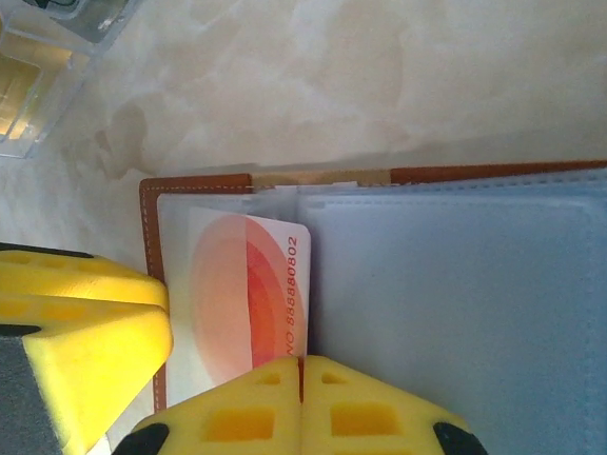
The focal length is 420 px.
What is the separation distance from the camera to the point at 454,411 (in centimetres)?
8.4

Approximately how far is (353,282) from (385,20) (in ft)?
0.185

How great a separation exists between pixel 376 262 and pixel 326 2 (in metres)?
0.060

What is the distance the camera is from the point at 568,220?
70mm

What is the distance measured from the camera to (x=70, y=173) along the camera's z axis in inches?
7.49

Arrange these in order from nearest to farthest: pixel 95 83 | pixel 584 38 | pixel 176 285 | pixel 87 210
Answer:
pixel 584 38, pixel 176 285, pixel 95 83, pixel 87 210

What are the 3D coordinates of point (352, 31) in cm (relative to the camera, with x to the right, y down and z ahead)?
(1.1, -4.3, 9.0)

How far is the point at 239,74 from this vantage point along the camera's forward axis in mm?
113

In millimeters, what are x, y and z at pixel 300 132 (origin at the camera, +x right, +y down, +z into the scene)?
(-1, -24, 103)

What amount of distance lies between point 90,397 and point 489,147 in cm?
10.6

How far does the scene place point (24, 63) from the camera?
0.550 feet

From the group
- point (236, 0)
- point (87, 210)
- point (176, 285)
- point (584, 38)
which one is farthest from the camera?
point (87, 210)

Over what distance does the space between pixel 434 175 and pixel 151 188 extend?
102 millimetres

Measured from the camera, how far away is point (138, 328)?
113 mm

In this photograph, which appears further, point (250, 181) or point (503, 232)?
point (250, 181)

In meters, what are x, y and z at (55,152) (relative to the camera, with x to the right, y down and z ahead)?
(-0.120, -0.037, 0.197)

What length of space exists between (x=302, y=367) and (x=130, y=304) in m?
0.059

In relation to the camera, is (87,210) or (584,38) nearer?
(584,38)

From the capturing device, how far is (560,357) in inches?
2.73

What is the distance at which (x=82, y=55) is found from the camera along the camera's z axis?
160mm

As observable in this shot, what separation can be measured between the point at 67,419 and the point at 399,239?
88 mm

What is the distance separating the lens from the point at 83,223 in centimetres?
18.9
